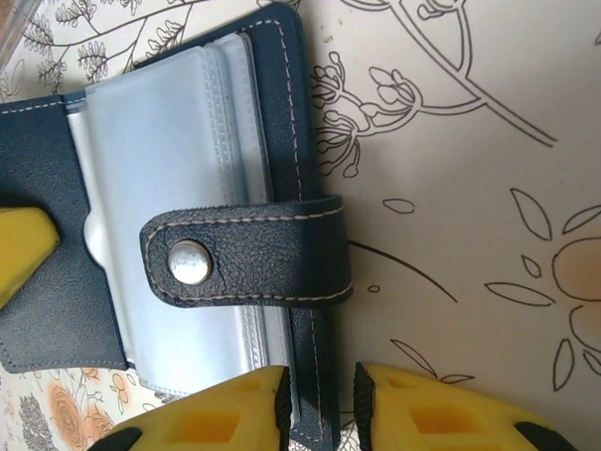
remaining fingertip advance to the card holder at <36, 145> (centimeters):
6.7
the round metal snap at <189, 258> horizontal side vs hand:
left
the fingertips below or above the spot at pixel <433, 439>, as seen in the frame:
above
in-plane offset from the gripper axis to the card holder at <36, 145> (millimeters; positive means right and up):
(-101, 43)
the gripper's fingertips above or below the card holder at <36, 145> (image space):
below
